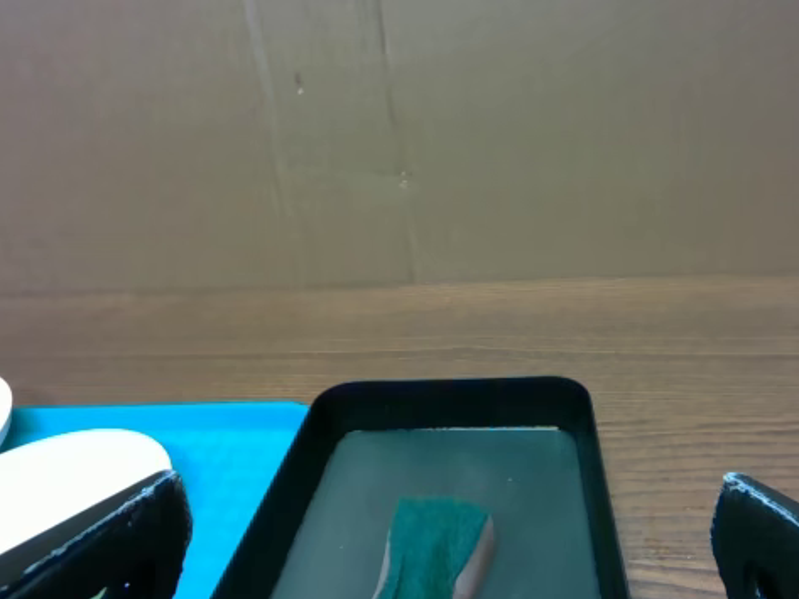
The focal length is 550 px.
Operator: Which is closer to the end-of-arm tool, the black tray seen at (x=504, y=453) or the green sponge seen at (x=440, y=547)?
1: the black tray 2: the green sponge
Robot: 2: the green sponge
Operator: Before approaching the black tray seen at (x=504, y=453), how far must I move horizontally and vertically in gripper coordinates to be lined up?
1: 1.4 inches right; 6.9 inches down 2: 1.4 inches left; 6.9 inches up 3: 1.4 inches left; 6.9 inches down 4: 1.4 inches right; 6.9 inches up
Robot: 1: 1.4 inches right; 6.9 inches down
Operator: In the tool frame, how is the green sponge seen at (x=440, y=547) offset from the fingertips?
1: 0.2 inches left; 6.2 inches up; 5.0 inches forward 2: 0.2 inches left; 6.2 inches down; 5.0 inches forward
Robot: 2: 0.2 inches left; 6.2 inches down; 5.0 inches forward
